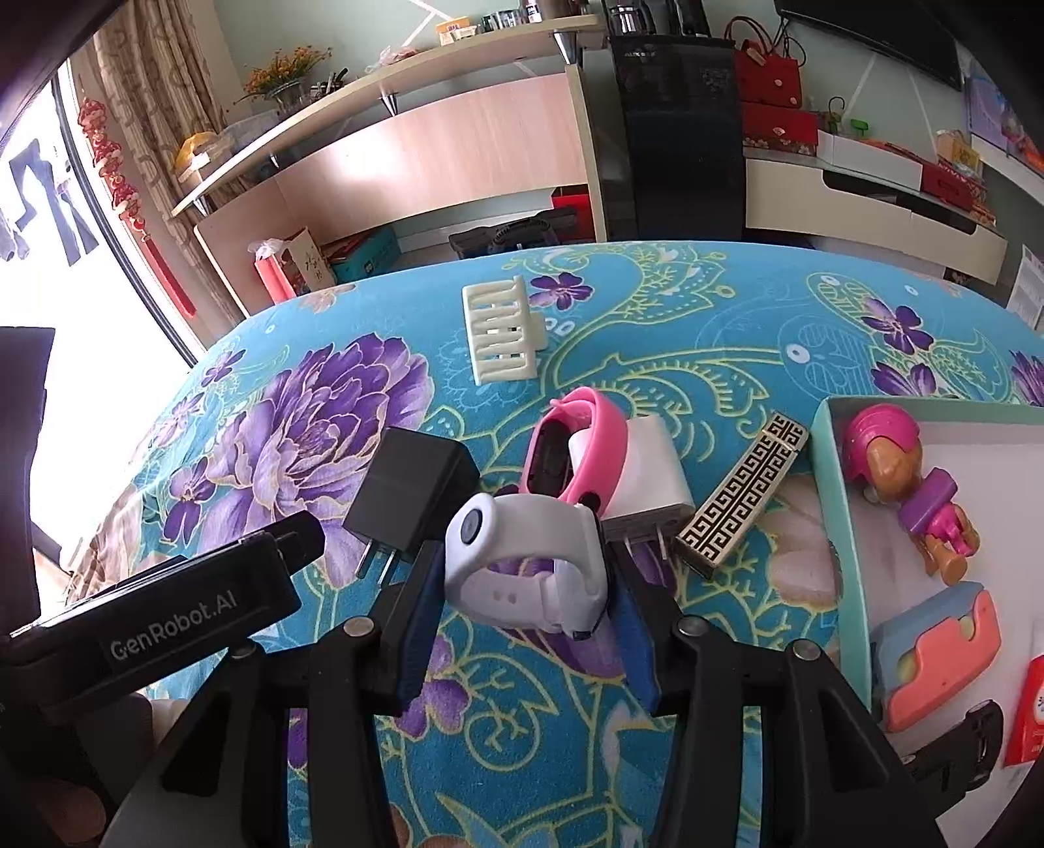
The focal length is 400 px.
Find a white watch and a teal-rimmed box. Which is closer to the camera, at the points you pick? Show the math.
White watch: pixel (491, 528), depth ≈ 9.3 cm
Teal-rimmed box: pixel (835, 413), depth ≈ 12.9 cm
Depths: 9.3 < 12.9
Closer to the camera: white watch
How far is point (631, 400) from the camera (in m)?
0.191
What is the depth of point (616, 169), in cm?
110.6
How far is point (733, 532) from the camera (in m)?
0.127
